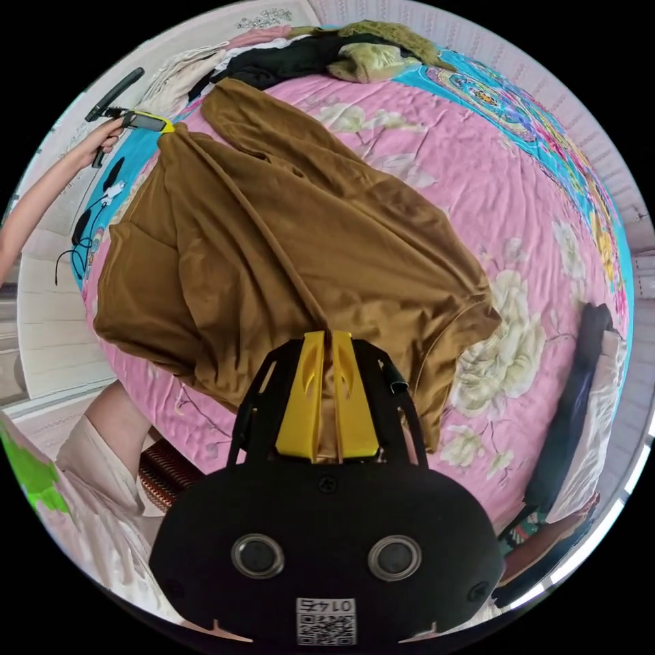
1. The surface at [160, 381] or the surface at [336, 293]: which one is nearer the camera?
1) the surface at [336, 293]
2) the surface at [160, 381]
1)
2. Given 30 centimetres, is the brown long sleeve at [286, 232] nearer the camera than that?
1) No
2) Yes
2)
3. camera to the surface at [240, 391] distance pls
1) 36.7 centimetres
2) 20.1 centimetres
2)
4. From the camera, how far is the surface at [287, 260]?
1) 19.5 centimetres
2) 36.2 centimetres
1)
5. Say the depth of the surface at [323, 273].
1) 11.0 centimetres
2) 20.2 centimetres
2)
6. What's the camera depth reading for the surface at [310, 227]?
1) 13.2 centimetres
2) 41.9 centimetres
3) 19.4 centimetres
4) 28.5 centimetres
3)
